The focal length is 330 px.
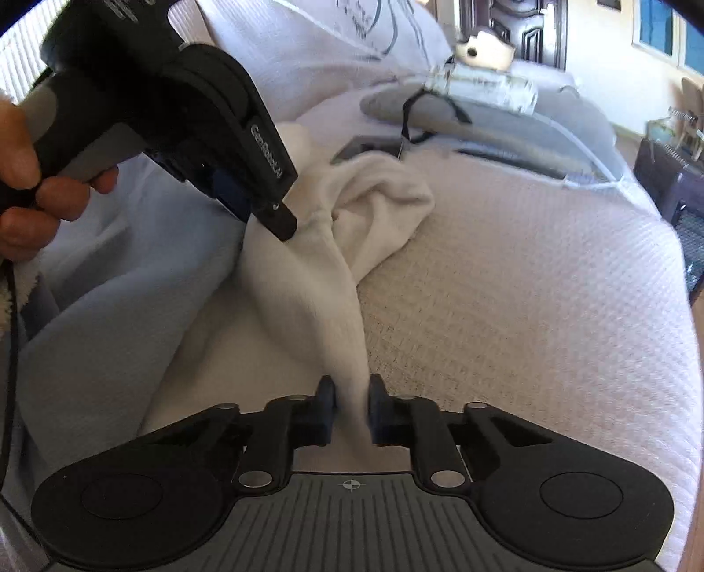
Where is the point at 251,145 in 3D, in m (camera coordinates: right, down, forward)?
(-0.038, -0.059, 0.108)

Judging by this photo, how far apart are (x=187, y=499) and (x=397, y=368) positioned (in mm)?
138

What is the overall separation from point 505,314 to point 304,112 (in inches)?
20.64

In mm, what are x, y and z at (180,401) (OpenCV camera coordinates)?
(-92, 51, 152)

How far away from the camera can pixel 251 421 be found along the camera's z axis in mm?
81

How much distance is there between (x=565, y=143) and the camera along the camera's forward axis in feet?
1.015

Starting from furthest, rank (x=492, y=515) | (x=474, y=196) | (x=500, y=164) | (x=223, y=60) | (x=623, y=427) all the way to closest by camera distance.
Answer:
(x=500, y=164) > (x=474, y=196) > (x=623, y=427) > (x=223, y=60) > (x=492, y=515)

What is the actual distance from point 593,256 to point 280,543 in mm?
261

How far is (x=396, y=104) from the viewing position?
0.412 metres

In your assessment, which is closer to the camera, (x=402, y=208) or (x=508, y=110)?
(x=402, y=208)

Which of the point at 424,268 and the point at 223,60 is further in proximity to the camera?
the point at 424,268

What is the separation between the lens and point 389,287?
210 millimetres

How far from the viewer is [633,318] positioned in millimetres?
162

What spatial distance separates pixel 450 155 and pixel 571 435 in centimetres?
34.7

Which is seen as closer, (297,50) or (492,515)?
(492,515)

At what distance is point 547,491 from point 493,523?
14 millimetres

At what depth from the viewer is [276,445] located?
0.224ft

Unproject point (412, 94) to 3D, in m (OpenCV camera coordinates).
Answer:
(0.085, -0.306, 0.406)

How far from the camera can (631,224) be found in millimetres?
220

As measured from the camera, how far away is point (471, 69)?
35.9 cm

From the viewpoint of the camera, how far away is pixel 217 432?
0.071 metres

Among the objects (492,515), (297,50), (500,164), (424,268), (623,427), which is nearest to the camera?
(492,515)

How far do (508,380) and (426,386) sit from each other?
1.78 inches
